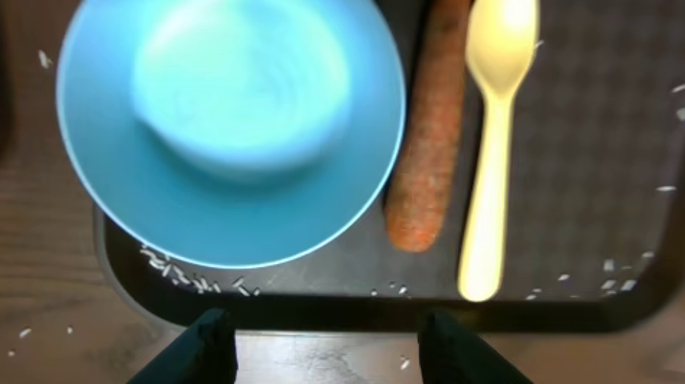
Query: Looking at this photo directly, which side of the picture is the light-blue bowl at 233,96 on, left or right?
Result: left
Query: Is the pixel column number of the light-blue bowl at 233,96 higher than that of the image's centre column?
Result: no
